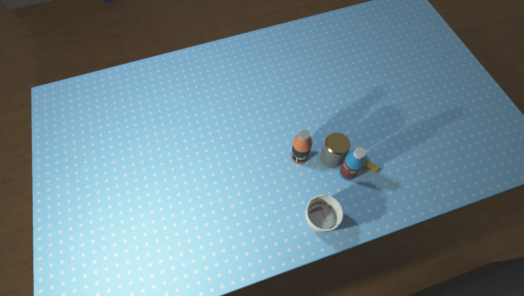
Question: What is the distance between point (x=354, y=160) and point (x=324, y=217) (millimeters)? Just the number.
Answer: 194

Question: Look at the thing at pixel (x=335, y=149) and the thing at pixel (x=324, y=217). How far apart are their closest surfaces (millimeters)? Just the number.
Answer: 120

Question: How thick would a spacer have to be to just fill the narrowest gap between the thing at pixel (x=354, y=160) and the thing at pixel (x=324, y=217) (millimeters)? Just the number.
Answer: 102

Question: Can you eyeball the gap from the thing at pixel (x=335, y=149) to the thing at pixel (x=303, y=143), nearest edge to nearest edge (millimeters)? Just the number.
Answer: 37

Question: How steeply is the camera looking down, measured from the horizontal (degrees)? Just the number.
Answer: 64

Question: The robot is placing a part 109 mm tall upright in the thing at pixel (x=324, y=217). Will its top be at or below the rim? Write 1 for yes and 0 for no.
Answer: 0

